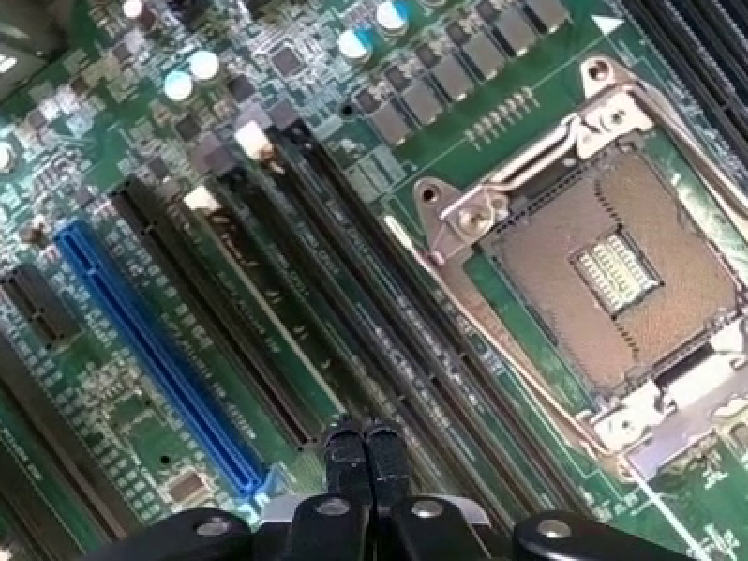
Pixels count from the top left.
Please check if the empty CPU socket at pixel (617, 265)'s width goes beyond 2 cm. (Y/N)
Y
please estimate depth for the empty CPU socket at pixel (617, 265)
It's 20.0 cm away.
